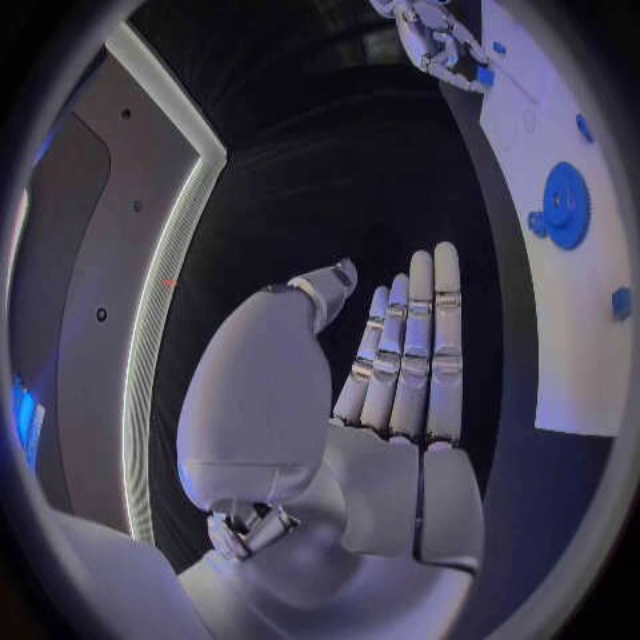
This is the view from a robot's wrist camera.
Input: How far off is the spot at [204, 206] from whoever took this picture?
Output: ~115.2 cm
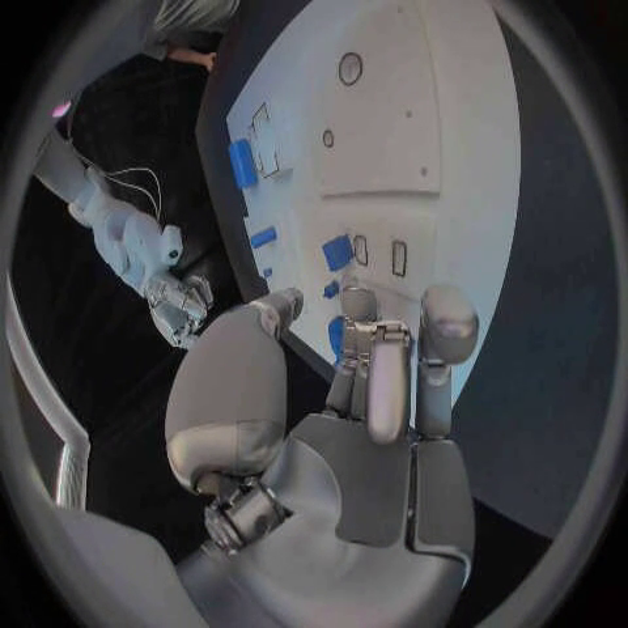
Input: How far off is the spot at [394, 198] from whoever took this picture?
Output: ~11.4 cm
